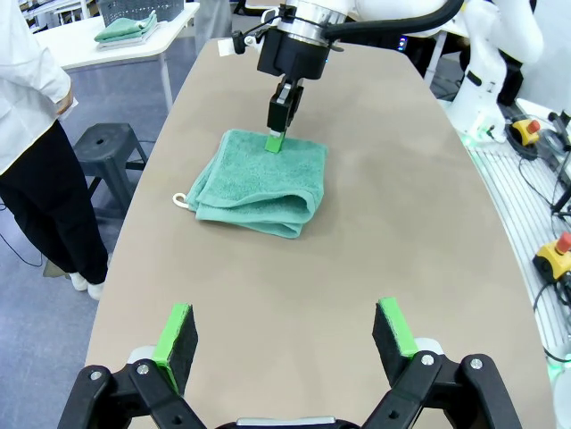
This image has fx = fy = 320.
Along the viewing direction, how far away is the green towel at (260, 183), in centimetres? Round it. 46 centimetres from the camera.
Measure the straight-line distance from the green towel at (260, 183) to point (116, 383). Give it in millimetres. They're about 391 millimetres apart.
